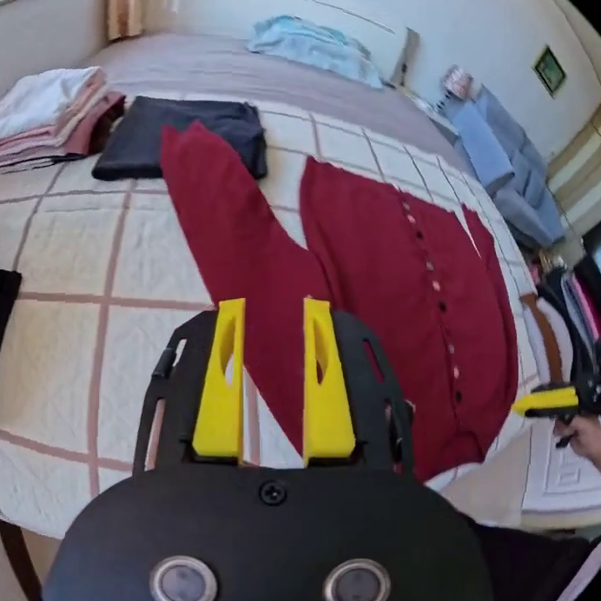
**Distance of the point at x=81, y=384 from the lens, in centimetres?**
20.2 cm

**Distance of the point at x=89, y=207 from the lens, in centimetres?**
27.9 cm

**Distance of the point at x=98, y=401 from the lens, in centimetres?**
20.5 cm

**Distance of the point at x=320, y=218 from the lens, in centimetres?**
43.8 cm

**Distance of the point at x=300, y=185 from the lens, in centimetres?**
45.8 cm

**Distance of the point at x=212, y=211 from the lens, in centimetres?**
34.1 cm

